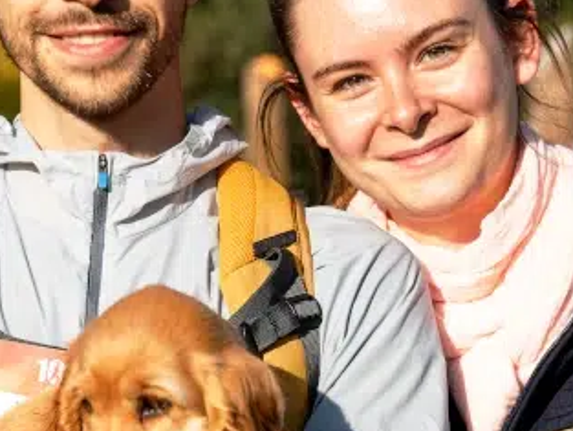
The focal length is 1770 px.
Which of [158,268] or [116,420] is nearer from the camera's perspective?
[116,420]

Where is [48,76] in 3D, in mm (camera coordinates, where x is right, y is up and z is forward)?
(-510, 298, 3776)

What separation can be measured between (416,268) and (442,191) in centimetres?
31

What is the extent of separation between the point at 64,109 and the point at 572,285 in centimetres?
117

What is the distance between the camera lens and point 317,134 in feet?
14.0

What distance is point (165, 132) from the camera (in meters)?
3.92

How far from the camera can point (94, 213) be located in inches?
146

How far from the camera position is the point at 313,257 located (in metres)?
3.61

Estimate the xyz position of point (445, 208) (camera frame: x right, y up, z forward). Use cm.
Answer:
(36, 2, 400)

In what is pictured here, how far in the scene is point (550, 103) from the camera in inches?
198

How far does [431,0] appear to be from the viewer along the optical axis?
12.9 ft

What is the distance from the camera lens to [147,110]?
12.7 ft

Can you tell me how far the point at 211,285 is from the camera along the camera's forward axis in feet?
11.9

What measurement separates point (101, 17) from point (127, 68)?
124 mm

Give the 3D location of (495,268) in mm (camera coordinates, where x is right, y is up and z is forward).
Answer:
(468, -119, 3972)

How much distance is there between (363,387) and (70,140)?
0.90 m

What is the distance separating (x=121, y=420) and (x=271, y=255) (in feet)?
2.00

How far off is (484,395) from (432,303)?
29 centimetres

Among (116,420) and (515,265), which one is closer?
(116,420)

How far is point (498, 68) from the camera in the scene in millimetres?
4004

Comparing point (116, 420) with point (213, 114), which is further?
point (213, 114)
